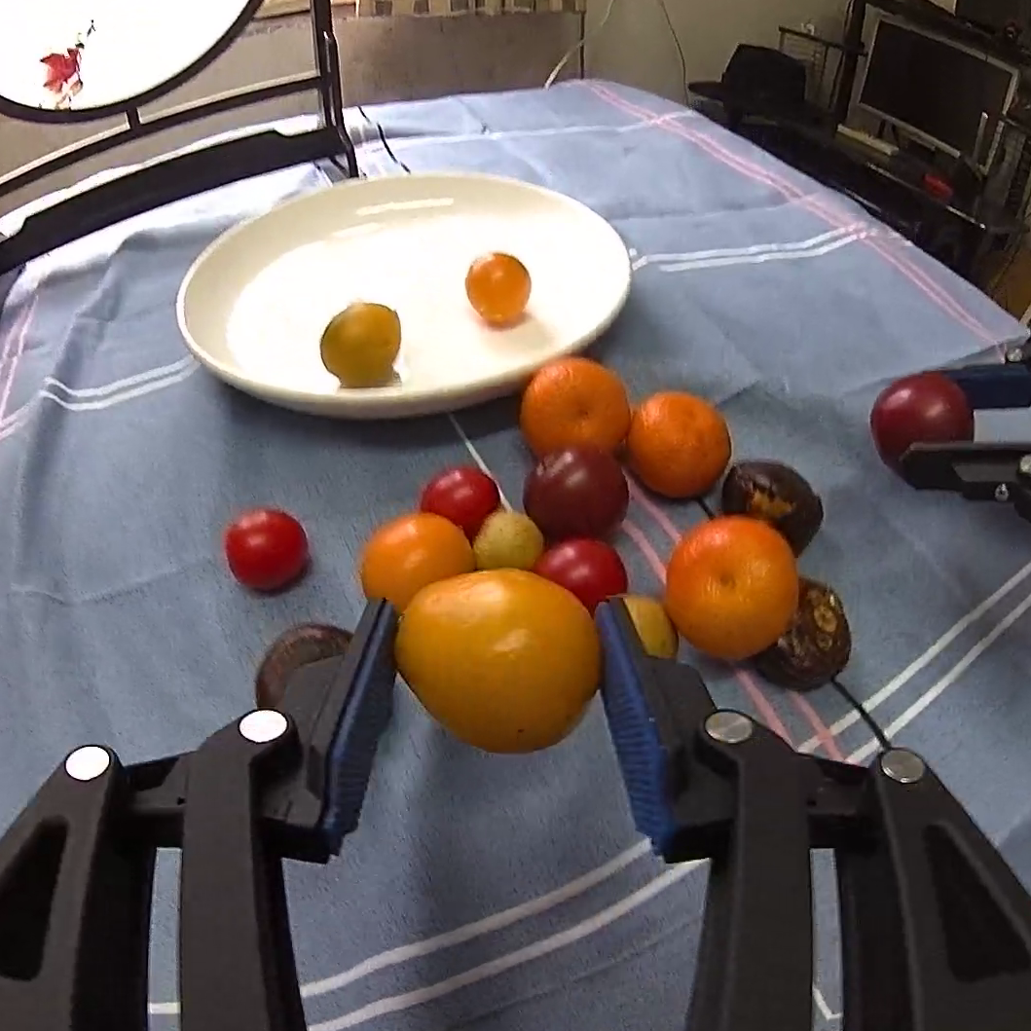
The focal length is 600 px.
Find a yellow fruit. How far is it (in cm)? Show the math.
Location: (362, 345)
Edge pixels: (319, 345), (400, 345)
Size in the image = 400 - 319 = 81 px
Real size ~ 3.7 cm
Distance from the camera = focal length * real size / size in the image = 600 * 3.7 / 81 = 27.4 cm
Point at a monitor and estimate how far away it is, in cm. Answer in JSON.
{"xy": [932, 80], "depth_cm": 91.5}
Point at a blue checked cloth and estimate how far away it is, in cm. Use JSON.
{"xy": [17, 430], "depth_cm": 26.6}
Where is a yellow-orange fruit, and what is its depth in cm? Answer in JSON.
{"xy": [500, 671], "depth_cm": 10.2}
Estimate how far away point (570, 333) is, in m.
0.302
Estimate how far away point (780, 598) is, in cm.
15.9
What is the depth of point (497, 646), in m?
0.103
